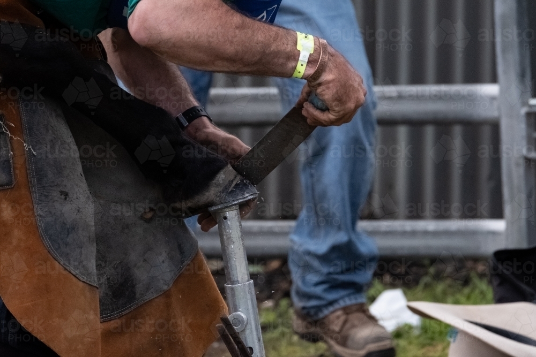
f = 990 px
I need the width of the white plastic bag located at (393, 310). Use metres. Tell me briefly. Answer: About 0.14 meters.
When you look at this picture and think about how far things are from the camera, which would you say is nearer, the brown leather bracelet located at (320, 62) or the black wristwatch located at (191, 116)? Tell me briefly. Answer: The brown leather bracelet is nearer.
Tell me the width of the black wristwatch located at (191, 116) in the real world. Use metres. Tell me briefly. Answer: Around 0.02 meters across.
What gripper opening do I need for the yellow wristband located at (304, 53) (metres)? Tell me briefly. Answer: Close to 0.02 meters.
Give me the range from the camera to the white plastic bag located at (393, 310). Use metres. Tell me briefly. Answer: I'd estimate 2.62 meters.
